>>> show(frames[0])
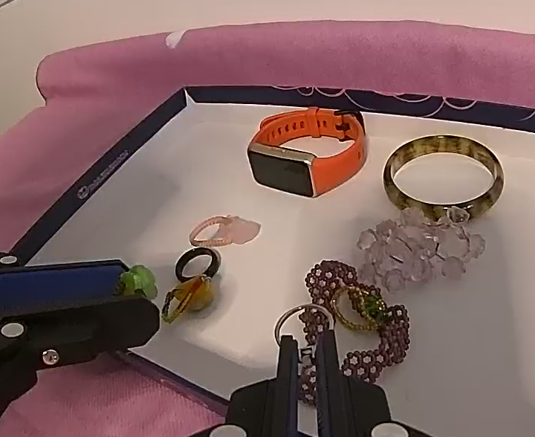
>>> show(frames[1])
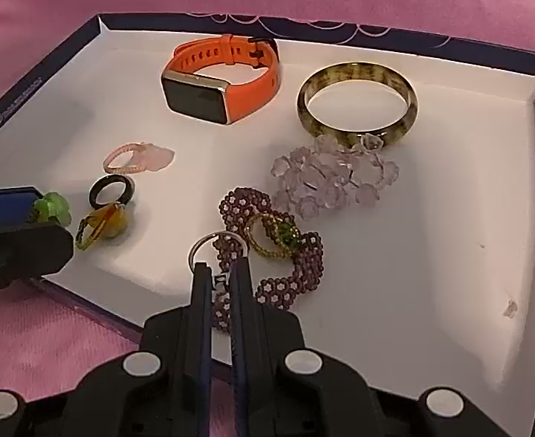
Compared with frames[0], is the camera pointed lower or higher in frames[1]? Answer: lower
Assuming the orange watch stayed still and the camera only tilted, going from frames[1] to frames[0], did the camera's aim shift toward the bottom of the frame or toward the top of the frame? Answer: toward the top of the frame
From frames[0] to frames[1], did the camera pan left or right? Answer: right
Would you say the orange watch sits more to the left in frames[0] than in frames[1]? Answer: no
